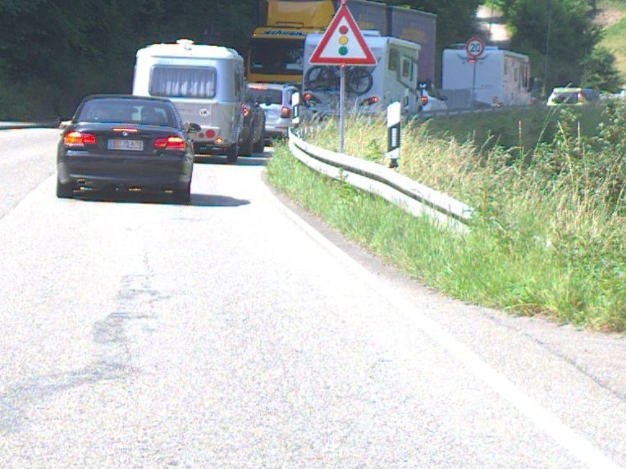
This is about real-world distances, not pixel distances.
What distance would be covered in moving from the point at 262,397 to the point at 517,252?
685 centimetres

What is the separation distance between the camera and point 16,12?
73.1 metres

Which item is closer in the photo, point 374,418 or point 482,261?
point 374,418

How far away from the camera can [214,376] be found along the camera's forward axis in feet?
47.7

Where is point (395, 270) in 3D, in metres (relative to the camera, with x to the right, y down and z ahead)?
(0.67, 0.30, 23.08)

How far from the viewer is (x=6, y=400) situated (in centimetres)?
1327

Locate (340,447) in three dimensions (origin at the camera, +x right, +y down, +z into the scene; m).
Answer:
(0.11, 0.89, 11.87)

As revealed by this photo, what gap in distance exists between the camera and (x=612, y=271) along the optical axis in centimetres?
1882

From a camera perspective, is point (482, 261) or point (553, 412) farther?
point (482, 261)

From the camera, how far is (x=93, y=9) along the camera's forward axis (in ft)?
245

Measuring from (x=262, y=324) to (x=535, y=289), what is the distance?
247cm

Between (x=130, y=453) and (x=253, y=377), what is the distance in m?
3.11

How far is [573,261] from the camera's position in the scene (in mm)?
19088

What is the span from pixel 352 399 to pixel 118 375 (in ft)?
4.81

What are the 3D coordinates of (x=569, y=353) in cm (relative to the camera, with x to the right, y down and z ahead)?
(147, 68, 1625)

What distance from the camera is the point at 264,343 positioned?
54.1 feet

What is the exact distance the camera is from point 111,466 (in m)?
11.1

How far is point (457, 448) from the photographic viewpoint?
470 inches

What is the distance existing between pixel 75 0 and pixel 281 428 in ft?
204

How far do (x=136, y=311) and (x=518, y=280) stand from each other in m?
2.84
